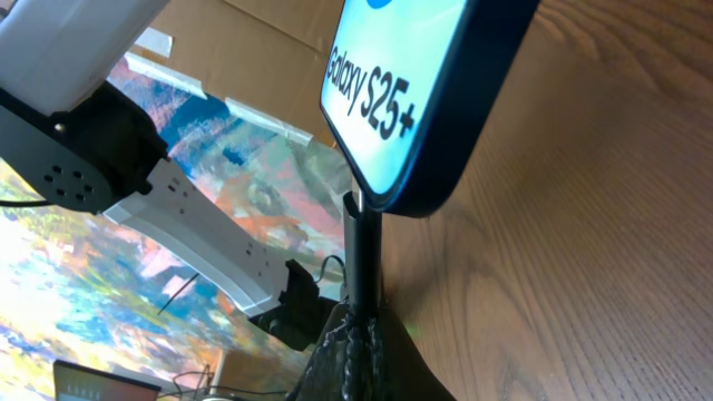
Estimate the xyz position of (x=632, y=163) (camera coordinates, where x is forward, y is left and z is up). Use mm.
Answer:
(263, -205, 26)

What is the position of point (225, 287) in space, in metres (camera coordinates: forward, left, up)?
(0.382, 0.135, -0.094)

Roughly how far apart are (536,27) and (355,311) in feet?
1.536

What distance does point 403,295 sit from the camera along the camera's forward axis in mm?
471

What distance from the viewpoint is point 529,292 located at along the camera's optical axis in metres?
0.300

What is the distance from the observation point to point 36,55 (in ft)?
0.719

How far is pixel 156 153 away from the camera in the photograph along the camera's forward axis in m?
0.321

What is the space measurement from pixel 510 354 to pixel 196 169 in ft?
3.062

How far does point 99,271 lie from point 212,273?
1146 mm

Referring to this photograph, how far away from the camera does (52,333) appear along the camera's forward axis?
1.425 metres

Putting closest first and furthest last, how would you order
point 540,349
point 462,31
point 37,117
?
1. point 462,31
2. point 37,117
3. point 540,349

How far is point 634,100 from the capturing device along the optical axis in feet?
0.915

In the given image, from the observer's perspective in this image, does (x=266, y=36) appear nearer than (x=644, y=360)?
No

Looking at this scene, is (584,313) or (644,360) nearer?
(644,360)

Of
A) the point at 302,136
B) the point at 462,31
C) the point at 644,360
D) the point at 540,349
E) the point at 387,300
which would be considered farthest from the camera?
the point at 302,136

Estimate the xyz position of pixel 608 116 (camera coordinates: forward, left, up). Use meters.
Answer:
(0.294, -0.210, 0.068)

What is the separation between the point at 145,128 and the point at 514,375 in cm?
36.9

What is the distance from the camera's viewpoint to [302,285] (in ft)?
1.459

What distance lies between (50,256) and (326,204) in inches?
37.03

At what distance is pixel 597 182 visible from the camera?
282 millimetres

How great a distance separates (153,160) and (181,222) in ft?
0.196

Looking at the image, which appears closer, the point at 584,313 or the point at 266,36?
the point at 584,313

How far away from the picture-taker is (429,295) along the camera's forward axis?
421mm
